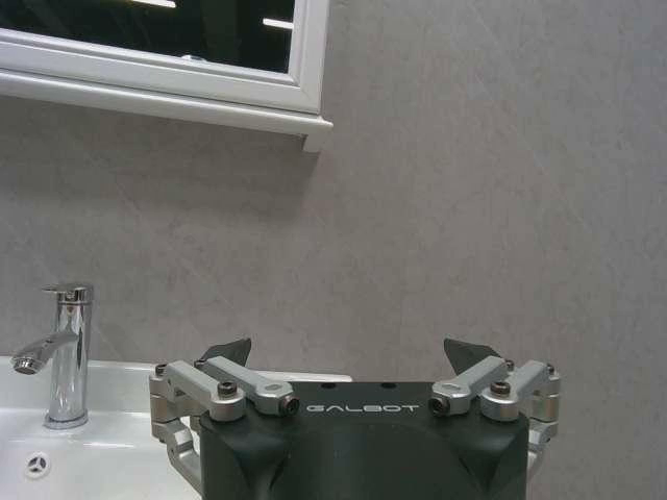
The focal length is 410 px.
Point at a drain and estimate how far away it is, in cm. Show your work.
Location: (38, 466)
Endpoints: (37, 452), (37, 478)
Size in the image = 478 - 452 = 26 px
Physical size ≈ 3.0 cm
Depth = focal length · physical size / size in the image = 410 · 3.0 / 26 = 47.3 cm
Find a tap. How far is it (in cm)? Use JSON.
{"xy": [68, 343], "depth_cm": 52.3}
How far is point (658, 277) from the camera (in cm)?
77.8
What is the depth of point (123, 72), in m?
0.528
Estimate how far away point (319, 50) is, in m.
0.568
